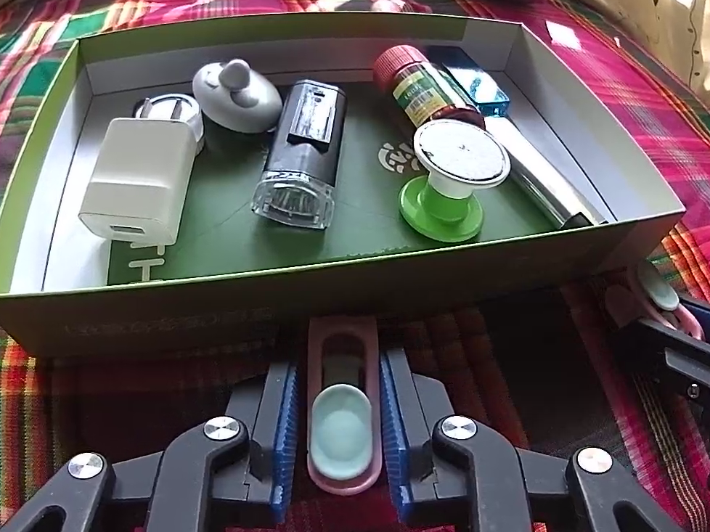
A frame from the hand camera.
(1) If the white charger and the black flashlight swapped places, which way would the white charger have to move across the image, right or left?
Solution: Right.
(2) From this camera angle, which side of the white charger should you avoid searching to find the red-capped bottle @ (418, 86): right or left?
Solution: Left.
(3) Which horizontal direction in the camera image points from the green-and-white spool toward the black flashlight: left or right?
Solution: Left.
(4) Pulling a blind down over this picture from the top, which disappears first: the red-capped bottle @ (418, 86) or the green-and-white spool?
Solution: The red-capped bottle.
